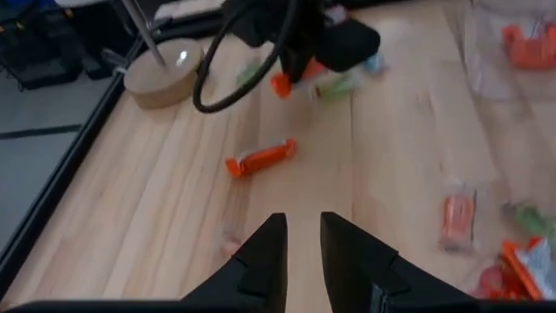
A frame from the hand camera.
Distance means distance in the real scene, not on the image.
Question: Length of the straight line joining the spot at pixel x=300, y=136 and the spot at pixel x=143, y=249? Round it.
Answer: The spot at pixel x=300, y=136 and the spot at pixel x=143, y=249 sit about 22 cm from each other.

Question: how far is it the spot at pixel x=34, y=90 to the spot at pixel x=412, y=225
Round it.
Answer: distance from the spot at pixel x=34, y=90 to the spot at pixel x=412, y=225 is roughly 306 cm

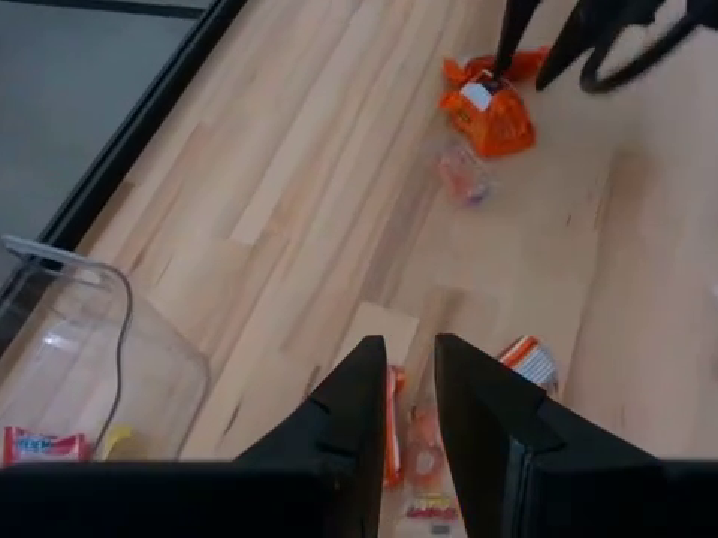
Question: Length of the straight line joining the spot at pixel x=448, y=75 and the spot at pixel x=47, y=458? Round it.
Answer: The spot at pixel x=448, y=75 and the spot at pixel x=47, y=458 sit about 40 cm from each other.

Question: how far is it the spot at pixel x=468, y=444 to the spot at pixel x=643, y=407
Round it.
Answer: distance from the spot at pixel x=468, y=444 to the spot at pixel x=643, y=407 is roughly 23 cm

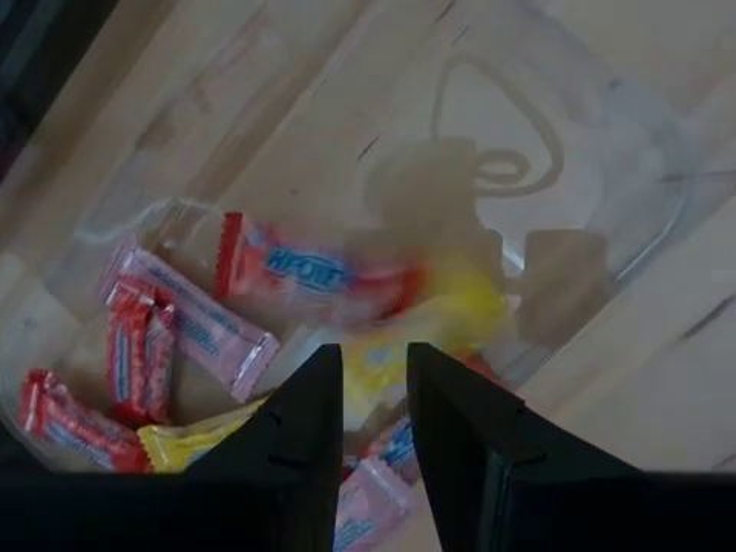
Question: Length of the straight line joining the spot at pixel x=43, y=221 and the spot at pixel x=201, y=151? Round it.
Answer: The spot at pixel x=43, y=221 and the spot at pixel x=201, y=151 sit about 7 cm from each other.

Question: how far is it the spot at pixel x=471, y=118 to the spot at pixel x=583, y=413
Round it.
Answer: distance from the spot at pixel x=471, y=118 to the spot at pixel x=583, y=413 is roughly 10 cm

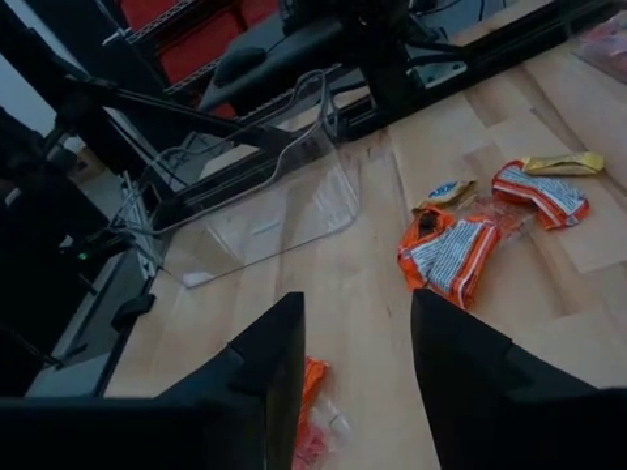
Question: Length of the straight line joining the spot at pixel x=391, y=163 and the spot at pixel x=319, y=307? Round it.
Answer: The spot at pixel x=391, y=163 and the spot at pixel x=319, y=307 sit about 19 cm from each other.

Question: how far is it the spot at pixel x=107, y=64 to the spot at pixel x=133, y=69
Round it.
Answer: distance from the spot at pixel x=107, y=64 to the spot at pixel x=133, y=69 is roughly 16 cm

